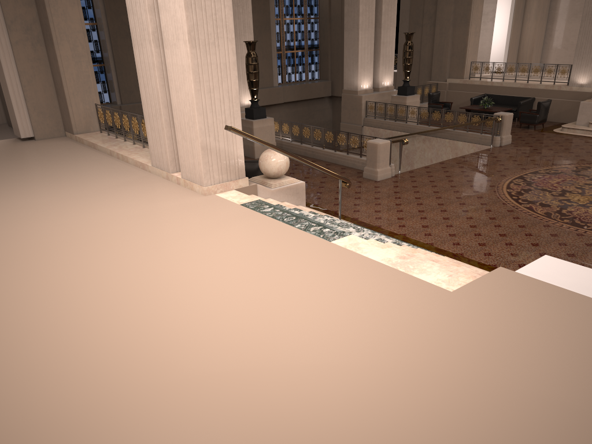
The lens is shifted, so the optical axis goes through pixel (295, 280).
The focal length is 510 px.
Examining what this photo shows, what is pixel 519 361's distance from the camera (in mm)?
3502

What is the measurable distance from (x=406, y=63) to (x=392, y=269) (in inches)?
525

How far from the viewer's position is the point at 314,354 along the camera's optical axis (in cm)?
366

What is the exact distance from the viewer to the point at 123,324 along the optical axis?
4.12m

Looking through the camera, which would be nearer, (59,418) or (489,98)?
(59,418)

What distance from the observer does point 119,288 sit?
469cm

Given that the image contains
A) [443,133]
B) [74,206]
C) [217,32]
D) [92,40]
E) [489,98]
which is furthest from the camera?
[92,40]

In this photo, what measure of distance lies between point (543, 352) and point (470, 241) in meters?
4.56

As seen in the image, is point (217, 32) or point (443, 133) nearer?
point (217, 32)

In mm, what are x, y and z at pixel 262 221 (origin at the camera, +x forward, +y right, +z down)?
(6206, -412, -723)

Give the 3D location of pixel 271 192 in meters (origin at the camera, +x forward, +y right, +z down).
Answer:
(7.91, -0.38, -1.37)

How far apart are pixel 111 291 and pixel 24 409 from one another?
160 centimetres

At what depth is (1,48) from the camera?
413 inches

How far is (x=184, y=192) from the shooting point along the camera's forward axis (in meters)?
7.39

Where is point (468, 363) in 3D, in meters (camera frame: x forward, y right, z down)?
(3.50, 1.18, 0.57)

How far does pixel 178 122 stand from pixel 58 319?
3.93 meters

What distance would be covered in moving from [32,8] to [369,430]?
11.6 meters

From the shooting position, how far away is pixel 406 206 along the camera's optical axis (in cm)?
954

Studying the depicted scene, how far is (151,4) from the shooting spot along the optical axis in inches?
272

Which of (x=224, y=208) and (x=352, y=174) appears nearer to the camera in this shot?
(x=224, y=208)

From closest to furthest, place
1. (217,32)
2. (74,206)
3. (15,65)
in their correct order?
(217,32)
(74,206)
(15,65)

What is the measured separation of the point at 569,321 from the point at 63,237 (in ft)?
17.3

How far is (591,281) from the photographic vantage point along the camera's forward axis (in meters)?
4.86
